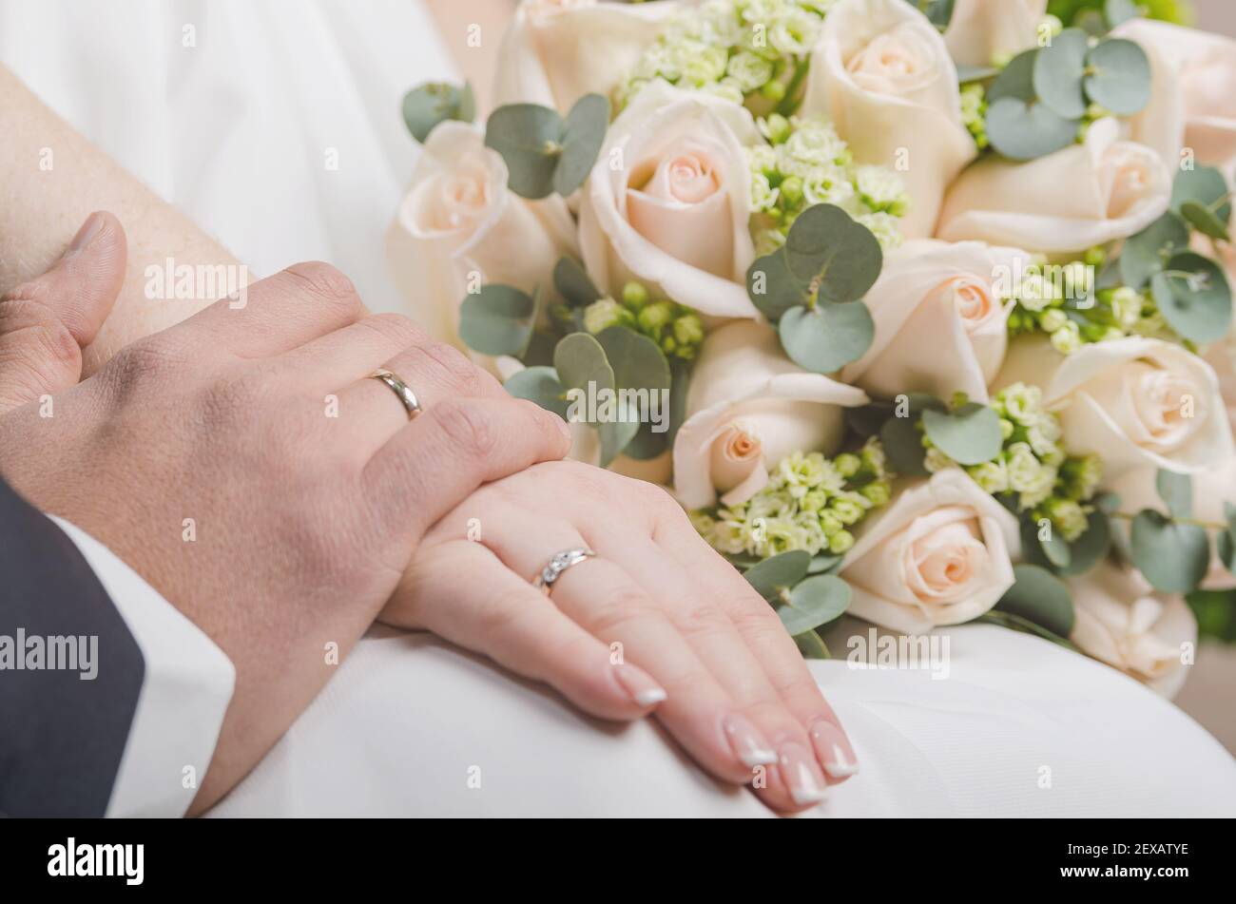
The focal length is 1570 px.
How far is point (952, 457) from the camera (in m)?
0.430
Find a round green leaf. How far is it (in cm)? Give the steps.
Location: (581, 143)
Edge pixels: (563, 195), (597, 94)
Apparent size = sqrt((597 - 563)^2 + (195 - 94)^2) = 107 px
True size: about 3.1 cm
Depth = focal length * true size / apparent size = 1570 * 3.1 / 107 = 45.5 cm
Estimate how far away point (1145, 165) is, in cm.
45.4
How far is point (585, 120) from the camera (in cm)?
45.9
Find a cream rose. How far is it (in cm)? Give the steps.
Location: (674, 201)
Edge pixels: (668, 86), (676, 300)
Apparent size = sqrt((676 - 668)^2 + (300 - 86)^2) = 214 px
True size: about 6.0 cm
Depth = focal length * true size / apparent size = 1570 * 6.0 / 214 = 44.0 cm
